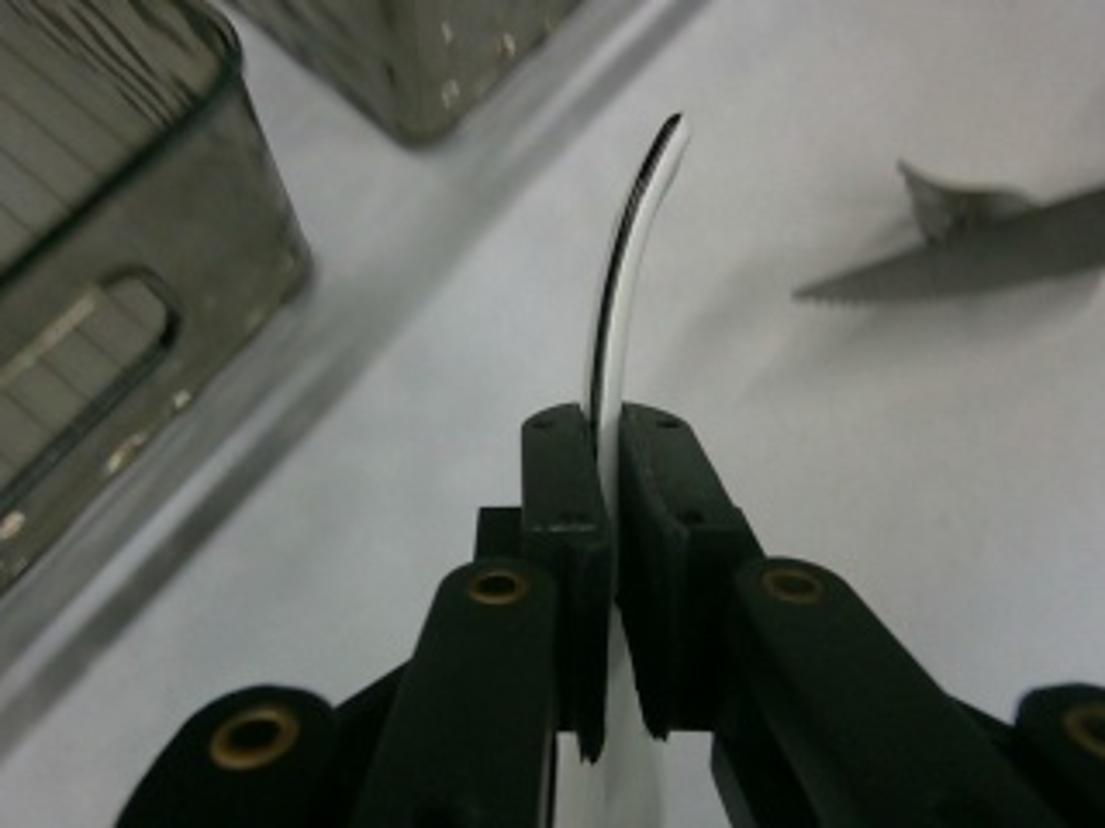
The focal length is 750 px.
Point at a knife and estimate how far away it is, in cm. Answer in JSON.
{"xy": [1068, 236], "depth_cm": 18.4}
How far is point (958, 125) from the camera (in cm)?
21.0
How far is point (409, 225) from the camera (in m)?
0.188
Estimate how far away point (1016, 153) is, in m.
0.210
